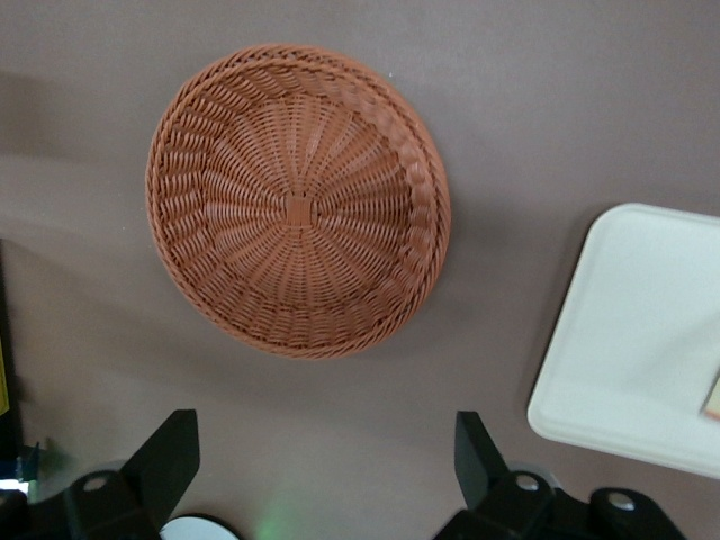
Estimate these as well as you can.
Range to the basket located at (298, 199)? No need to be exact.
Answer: The camera is 17 inches from the basket located at (298, 199).
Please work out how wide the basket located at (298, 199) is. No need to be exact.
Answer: Approximately 11 inches.
